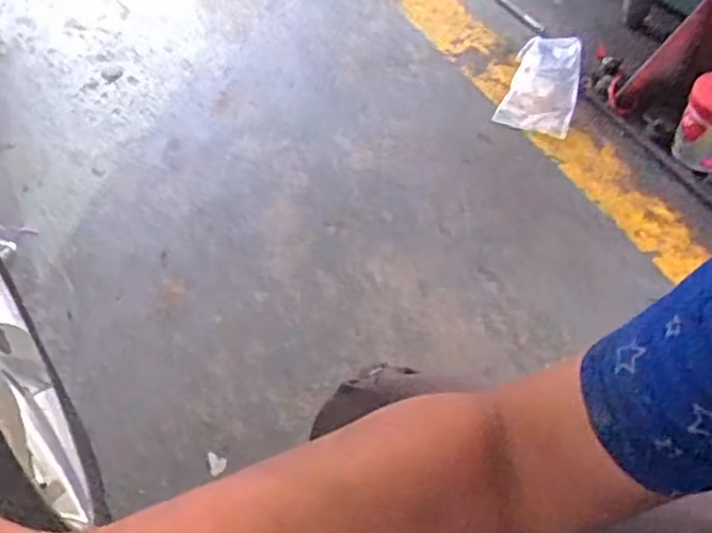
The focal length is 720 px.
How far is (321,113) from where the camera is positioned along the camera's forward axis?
4.082 ft

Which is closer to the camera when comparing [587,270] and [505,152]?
[587,270]

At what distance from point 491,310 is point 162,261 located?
473 millimetres

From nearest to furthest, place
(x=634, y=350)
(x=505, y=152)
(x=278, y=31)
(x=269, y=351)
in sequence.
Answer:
(x=634, y=350), (x=269, y=351), (x=505, y=152), (x=278, y=31)

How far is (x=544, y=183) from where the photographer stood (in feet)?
3.78

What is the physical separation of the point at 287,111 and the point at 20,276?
1.671ft

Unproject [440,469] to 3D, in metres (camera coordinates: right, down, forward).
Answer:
(0.039, 0.093, 0.330)

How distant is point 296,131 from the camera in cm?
122.0

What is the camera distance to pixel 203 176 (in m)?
1.14

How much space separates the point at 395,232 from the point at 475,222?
126 mm

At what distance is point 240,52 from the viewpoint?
4.303 feet

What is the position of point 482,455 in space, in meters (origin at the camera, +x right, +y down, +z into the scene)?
(0.059, 0.088, 0.334)

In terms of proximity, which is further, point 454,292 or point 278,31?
point 278,31

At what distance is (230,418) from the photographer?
2.930 feet

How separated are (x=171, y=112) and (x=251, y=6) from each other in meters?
0.32

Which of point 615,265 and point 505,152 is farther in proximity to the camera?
point 505,152

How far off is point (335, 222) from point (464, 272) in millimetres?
210

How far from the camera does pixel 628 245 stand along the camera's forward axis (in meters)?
1.08

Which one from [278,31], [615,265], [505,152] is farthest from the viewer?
[278,31]

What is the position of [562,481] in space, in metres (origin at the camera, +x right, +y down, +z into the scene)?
(0.094, 0.098, 0.327)

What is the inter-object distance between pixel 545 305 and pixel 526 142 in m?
0.33

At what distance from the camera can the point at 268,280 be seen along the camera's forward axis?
1.02 meters

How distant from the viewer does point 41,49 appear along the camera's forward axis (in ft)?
4.38
